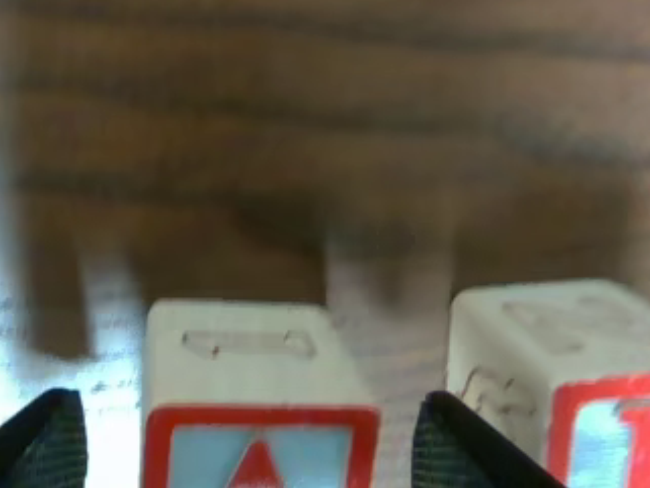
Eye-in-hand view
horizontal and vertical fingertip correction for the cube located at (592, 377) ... Right by 1.8 inches, then up by 0.5 inches.
